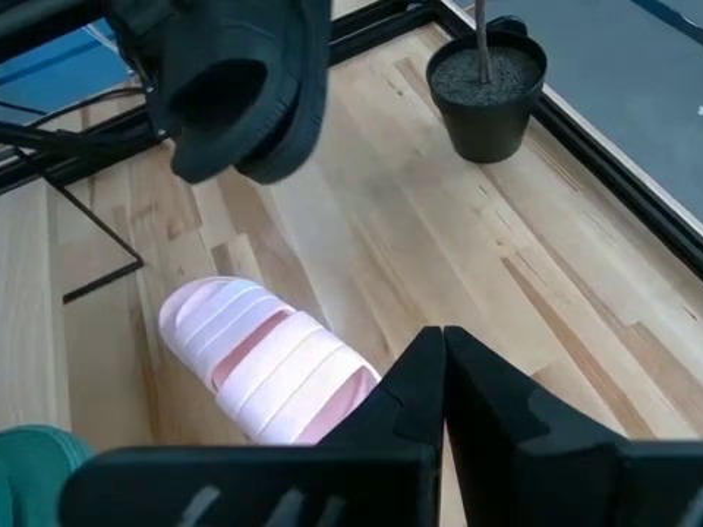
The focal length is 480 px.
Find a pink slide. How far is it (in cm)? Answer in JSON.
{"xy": [290, 381], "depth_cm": 34.8}
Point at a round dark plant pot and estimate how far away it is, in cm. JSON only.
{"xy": [485, 122], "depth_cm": 48.7}
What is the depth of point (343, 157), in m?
0.601
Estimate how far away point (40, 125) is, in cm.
75.8
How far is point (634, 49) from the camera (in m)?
2.010
